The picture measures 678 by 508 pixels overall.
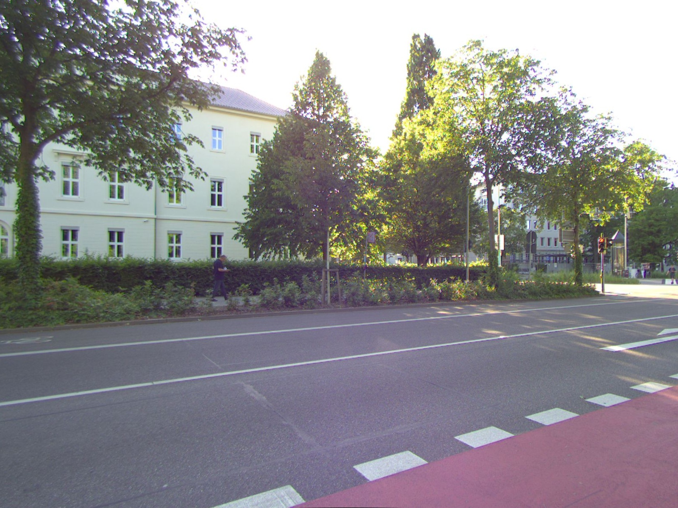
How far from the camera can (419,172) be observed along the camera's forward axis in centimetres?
2069

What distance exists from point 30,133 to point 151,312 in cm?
650

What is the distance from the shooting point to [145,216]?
99.2ft

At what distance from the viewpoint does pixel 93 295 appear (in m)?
12.2

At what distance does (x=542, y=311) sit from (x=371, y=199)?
1257 centimetres

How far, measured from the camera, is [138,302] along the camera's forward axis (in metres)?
11.9

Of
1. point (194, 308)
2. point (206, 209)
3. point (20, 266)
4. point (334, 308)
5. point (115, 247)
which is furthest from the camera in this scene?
point (206, 209)

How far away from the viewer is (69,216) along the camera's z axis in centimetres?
2809

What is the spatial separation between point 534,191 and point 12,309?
2229cm

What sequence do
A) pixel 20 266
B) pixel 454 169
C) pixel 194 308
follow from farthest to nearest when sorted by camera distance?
pixel 454 169 → pixel 194 308 → pixel 20 266

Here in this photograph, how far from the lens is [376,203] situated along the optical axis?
23.7 meters

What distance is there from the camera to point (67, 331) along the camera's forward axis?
9222 millimetres

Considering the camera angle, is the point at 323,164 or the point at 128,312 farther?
the point at 323,164

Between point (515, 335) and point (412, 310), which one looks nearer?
point (515, 335)

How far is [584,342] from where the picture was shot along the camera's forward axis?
7377 mm

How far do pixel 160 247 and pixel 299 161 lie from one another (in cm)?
2104

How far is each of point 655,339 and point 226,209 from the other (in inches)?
1179

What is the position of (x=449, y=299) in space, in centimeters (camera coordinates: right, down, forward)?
(441, 177, 1648)

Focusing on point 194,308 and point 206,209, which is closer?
point 194,308

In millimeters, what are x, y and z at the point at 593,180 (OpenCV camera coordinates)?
(12267, -3398, 19759)

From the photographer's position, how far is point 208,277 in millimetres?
18000

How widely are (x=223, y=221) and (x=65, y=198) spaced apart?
10.3 m

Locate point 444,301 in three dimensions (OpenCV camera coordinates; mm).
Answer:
(4170, 1793, 16355)
